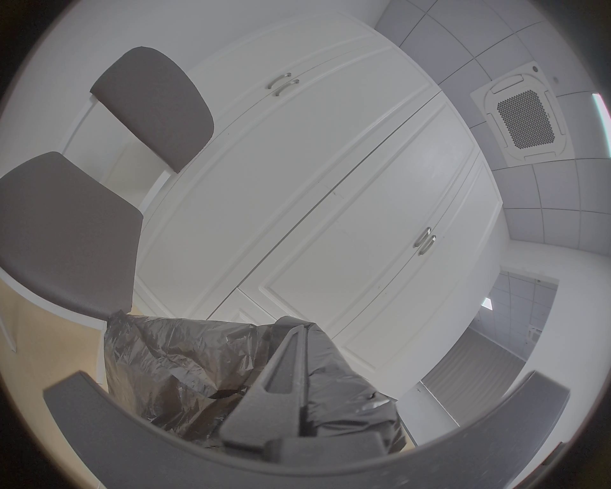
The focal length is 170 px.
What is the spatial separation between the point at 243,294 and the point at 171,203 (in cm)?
39.7

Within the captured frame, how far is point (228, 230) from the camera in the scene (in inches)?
19.27

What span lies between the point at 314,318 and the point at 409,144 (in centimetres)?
75.5

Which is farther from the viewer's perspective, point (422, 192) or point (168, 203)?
point (422, 192)

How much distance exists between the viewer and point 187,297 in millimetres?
500

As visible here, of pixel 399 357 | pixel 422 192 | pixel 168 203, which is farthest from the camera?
pixel 399 357

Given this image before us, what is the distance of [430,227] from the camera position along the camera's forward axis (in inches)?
22.46

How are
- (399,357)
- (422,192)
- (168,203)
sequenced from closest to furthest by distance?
1. (168,203)
2. (422,192)
3. (399,357)

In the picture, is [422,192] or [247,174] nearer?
[247,174]

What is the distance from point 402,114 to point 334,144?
354 mm

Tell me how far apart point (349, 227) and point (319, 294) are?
247 mm

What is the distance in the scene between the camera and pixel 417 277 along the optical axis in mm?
593

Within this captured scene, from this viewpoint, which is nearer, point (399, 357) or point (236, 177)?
point (236, 177)

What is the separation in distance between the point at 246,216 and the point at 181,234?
0.239 meters

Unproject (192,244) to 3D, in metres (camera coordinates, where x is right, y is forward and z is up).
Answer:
(-0.374, 0.481, 0.002)

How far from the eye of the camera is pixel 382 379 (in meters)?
0.659

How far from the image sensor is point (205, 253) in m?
0.489

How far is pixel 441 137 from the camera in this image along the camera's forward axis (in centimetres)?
52.7

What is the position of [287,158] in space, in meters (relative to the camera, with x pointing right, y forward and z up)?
(-0.056, 0.480, 0.274)

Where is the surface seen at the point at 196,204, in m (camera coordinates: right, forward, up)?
(-0.353, 0.466, 0.133)

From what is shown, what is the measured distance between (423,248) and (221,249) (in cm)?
75.0

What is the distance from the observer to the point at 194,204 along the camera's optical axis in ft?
1.527

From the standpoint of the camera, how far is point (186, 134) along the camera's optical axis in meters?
0.339
